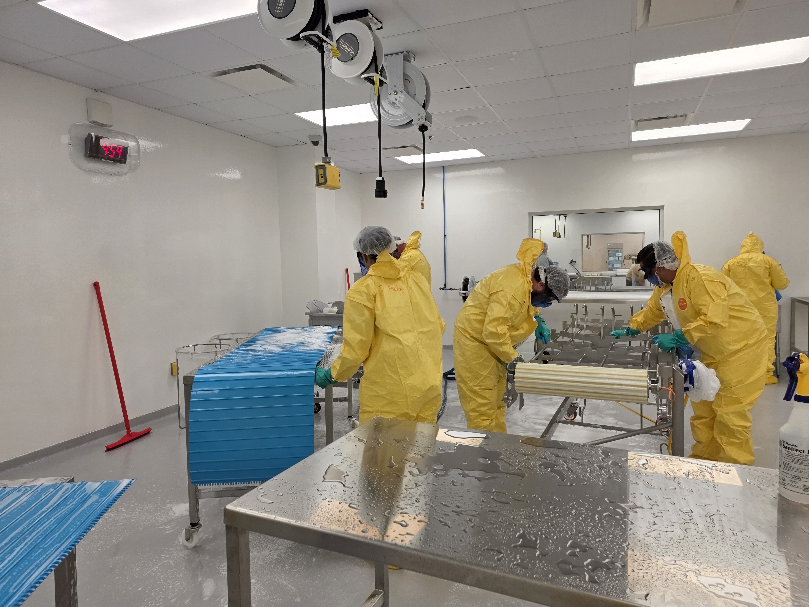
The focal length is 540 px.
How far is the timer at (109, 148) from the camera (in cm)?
442.2
